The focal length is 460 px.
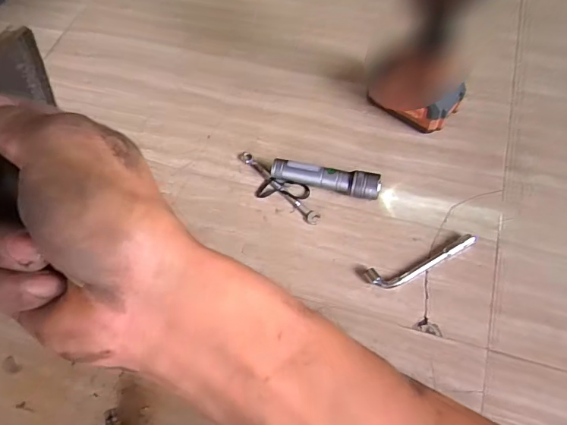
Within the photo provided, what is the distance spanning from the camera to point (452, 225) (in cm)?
59.5

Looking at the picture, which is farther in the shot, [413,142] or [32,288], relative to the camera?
[413,142]

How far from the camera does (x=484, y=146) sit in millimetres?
670

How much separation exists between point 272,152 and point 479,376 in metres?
0.390

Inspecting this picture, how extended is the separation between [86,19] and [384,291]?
732 millimetres

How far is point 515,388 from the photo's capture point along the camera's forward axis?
52.8 cm

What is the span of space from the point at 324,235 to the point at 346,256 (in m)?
0.041

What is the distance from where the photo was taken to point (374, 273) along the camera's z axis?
22.48 inches

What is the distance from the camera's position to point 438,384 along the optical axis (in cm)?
55.8

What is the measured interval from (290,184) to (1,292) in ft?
1.620

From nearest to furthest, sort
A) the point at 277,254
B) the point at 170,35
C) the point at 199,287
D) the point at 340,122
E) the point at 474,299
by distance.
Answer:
the point at 199,287
the point at 474,299
the point at 277,254
the point at 340,122
the point at 170,35

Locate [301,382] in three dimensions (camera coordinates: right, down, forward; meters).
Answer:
(0.007, 0.064, 0.172)

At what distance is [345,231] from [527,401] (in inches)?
11.26

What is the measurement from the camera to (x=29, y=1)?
86.8cm

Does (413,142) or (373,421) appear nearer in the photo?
(373,421)

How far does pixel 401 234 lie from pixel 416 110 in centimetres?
18.1

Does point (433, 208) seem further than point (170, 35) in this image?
No

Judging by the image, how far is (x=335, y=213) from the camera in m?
0.627

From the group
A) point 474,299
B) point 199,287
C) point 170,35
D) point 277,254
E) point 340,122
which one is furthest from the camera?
point 170,35

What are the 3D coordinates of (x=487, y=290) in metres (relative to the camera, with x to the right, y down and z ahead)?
(0.247, 0.094, 0.558)

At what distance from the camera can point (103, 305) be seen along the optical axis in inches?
6.53

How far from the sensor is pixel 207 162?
68.2 centimetres

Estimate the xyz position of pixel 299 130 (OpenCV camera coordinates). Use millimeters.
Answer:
(24, -122, 681)
